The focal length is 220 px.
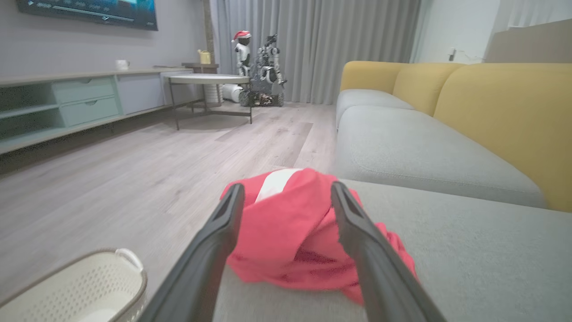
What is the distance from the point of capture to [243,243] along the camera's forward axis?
0.724 ft

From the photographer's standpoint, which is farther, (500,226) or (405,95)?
(405,95)

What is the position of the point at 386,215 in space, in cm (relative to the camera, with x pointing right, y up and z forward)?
(17.1, -7.7, 37.1)

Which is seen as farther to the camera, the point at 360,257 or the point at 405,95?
the point at 405,95

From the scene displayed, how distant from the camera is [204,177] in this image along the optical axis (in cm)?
124.4

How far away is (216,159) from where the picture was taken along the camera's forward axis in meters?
1.48

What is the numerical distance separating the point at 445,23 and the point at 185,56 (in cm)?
308.5

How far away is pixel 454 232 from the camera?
1.087 ft

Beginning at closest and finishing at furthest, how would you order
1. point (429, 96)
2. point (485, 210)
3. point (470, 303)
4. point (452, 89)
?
point (470, 303) < point (485, 210) < point (452, 89) < point (429, 96)

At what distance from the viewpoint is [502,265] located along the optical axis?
27.3 centimetres

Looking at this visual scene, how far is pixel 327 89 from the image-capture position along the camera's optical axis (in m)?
3.65

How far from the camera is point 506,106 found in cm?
81.9

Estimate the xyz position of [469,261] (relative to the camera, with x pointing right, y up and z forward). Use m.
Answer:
(0.244, -0.121, 0.280)

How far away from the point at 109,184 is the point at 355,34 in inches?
141.55

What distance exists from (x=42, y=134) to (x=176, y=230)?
1256mm

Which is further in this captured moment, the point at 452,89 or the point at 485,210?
the point at 452,89

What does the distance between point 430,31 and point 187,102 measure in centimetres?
297.1

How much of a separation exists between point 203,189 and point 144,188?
305 mm

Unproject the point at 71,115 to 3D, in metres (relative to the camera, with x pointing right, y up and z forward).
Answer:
(-1.450, 0.374, 1.406)

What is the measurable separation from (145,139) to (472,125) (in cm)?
219.2

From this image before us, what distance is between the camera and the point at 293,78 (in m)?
3.68

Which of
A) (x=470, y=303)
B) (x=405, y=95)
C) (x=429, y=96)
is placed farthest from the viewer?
(x=405, y=95)

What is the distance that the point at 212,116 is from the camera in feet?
8.40
